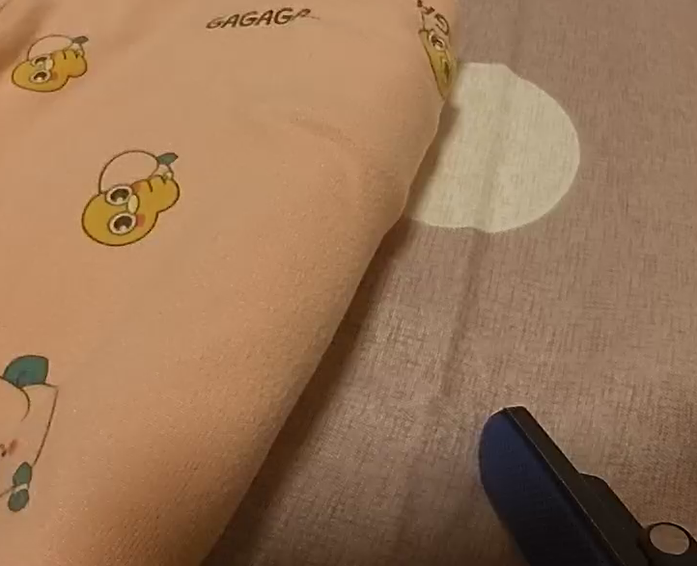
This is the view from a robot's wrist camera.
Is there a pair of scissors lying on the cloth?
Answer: No, there are no scissors in view.
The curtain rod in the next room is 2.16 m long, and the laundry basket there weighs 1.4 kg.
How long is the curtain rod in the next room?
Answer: 2.16 m
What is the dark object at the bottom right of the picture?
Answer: It is a dark gripper finger, most likely part of the device holding the camera.
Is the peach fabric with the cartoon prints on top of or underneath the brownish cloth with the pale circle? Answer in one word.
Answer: Top
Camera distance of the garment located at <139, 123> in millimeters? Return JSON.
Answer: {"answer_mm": 132}
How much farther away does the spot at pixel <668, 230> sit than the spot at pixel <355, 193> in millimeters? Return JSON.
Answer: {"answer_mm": 20}
